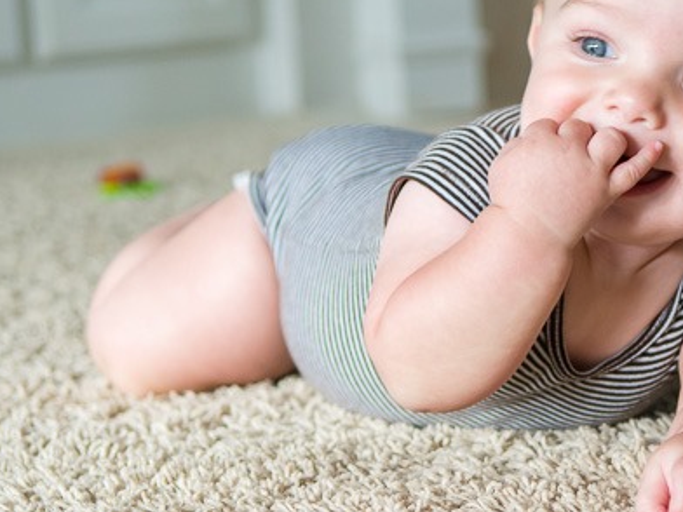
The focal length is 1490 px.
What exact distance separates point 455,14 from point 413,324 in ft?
5.92

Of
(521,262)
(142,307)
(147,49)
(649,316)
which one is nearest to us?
(521,262)

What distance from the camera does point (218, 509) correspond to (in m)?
0.70

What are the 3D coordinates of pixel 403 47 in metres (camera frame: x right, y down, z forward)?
(0.10, -0.34, 2.41)

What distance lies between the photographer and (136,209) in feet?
5.24

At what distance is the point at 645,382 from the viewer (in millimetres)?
776

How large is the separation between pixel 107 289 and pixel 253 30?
5.12 ft

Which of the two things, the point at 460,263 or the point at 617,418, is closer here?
the point at 460,263

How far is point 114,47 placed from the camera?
2345mm

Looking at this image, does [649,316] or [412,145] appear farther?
[412,145]

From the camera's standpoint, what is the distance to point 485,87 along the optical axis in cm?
261

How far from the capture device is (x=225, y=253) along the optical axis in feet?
3.11

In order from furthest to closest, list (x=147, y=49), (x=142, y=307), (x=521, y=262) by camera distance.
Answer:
1. (x=147, y=49)
2. (x=142, y=307)
3. (x=521, y=262)

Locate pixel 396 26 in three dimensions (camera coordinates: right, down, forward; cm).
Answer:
(9, -37, 241)

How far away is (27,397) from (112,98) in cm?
151

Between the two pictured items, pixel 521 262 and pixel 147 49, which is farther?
pixel 147 49

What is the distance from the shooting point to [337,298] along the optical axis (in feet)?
2.73

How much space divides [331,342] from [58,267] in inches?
21.5

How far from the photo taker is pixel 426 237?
0.75 metres

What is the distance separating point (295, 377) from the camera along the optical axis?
37.1 inches

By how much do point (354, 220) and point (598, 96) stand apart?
205 millimetres

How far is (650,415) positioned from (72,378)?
376 mm

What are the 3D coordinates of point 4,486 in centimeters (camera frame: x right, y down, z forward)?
(-17, 12, 76)
